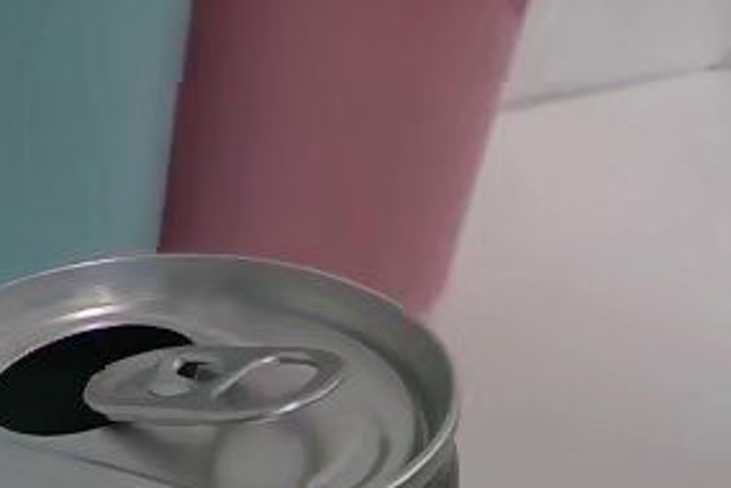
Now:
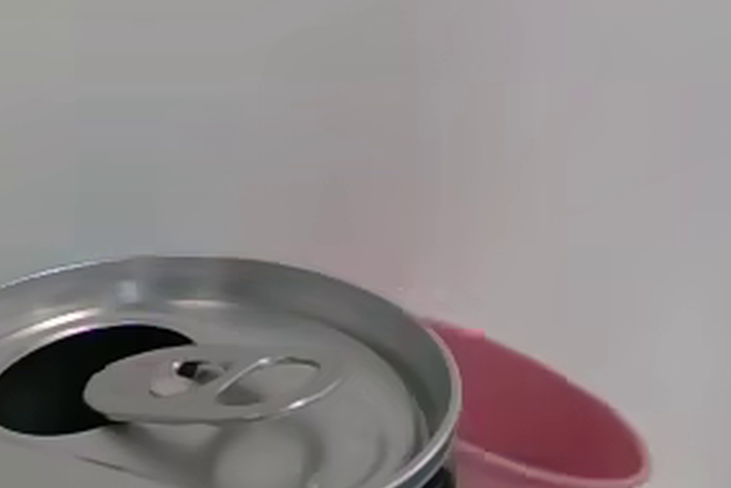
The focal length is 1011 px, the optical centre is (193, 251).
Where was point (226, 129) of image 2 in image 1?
out of view
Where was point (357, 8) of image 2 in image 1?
out of view
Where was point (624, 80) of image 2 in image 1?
out of view
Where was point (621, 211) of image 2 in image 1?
out of view
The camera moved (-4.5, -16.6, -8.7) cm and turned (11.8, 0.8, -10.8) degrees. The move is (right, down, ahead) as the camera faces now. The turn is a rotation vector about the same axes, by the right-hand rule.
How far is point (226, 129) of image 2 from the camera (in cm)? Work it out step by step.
Match in image 1: out of view, so can't triangulate
Depth ~ 44.1 cm
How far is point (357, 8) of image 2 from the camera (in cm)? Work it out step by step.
Match in image 1: out of view, so can't triangulate
Depth ~ 45.3 cm
